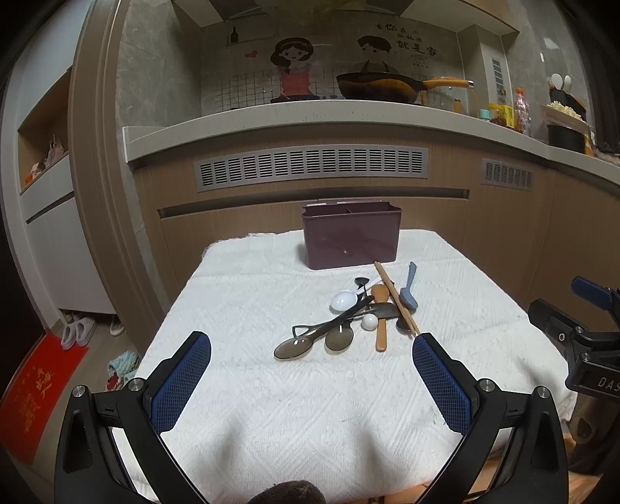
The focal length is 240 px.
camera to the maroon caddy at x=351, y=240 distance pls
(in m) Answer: 0.432 m
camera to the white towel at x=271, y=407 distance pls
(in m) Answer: 0.207 m
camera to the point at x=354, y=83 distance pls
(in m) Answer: 0.620 m
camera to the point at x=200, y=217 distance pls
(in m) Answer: 0.578 m
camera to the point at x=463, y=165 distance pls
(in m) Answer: 0.525 m
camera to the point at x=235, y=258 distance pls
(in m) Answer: 0.513 m
